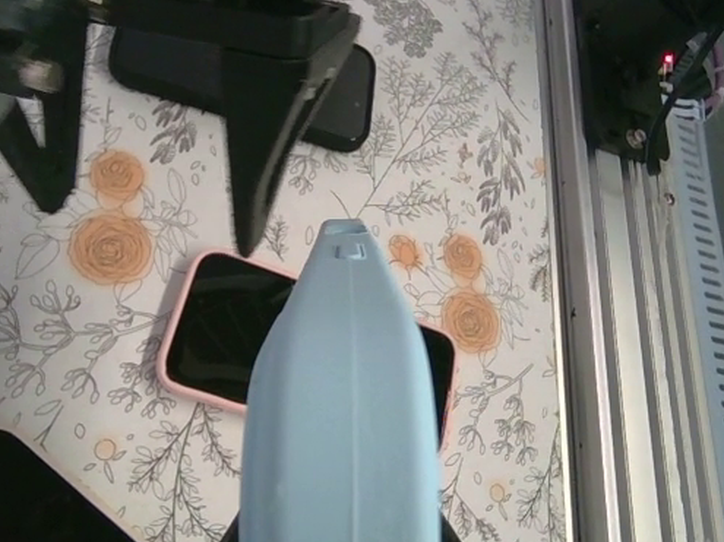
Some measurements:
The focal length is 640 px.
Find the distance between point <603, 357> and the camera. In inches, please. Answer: 15.9
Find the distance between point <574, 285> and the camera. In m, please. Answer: 0.416
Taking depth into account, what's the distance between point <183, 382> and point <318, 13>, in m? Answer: 0.190
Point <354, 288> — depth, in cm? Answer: 8.2
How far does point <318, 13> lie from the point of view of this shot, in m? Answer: 0.148
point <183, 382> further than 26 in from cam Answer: no
